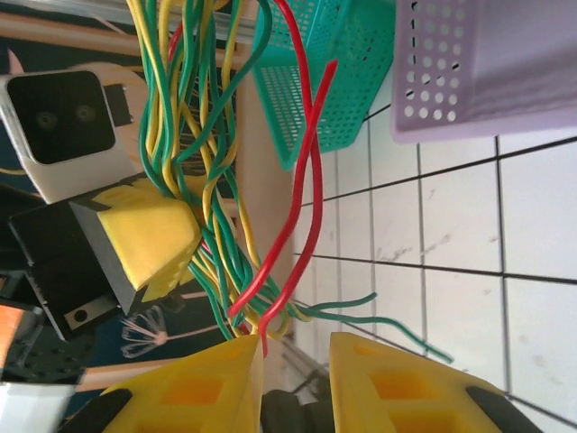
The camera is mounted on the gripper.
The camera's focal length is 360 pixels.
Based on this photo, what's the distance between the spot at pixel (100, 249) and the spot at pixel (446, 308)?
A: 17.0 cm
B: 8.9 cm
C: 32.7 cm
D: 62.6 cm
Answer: C: 32.7 cm
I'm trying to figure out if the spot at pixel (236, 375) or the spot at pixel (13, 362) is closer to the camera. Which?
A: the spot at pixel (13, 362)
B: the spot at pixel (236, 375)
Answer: B: the spot at pixel (236, 375)
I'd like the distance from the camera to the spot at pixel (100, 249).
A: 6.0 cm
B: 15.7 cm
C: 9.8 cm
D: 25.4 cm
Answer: B: 15.7 cm
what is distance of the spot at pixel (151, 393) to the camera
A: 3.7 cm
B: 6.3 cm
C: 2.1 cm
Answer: B: 6.3 cm
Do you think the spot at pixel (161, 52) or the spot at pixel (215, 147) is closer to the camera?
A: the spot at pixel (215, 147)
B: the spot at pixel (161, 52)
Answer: B: the spot at pixel (161, 52)
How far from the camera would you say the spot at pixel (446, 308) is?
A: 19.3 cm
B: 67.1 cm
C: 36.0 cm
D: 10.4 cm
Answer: C: 36.0 cm
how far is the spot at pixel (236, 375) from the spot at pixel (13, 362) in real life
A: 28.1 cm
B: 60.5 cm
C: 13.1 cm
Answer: A: 28.1 cm
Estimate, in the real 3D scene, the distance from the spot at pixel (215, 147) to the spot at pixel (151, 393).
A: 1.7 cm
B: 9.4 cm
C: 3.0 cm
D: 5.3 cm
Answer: B: 9.4 cm
